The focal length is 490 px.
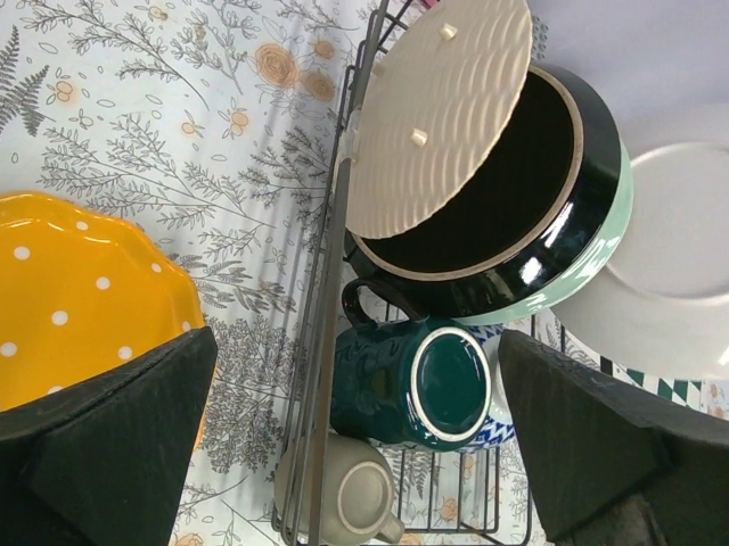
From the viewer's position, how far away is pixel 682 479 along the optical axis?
0.06m

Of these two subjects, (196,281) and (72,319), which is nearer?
(72,319)

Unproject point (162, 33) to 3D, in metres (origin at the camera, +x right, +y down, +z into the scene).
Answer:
(-0.149, -0.176, 0.356)

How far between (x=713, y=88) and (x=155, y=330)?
0.71 metres

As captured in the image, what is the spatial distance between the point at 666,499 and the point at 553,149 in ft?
0.86

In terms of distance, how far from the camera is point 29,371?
0.26m

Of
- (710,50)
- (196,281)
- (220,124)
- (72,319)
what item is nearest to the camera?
(72,319)

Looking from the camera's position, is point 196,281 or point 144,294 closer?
point 144,294

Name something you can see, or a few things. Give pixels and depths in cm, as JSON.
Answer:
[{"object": "small grey cup", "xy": [347, 501], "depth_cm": 27.9}, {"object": "teal mug", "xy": [416, 381], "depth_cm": 28.3}]

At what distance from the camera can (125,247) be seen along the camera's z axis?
11.76 inches

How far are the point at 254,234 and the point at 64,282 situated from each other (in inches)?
5.11

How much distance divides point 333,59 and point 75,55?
210 mm

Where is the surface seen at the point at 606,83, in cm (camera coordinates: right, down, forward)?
(32.2, -25.2, 65.3)

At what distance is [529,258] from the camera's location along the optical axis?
284mm

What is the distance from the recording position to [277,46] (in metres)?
0.41

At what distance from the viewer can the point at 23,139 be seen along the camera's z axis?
0.29m

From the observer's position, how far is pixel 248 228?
1.193 ft

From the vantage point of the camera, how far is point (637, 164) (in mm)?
351
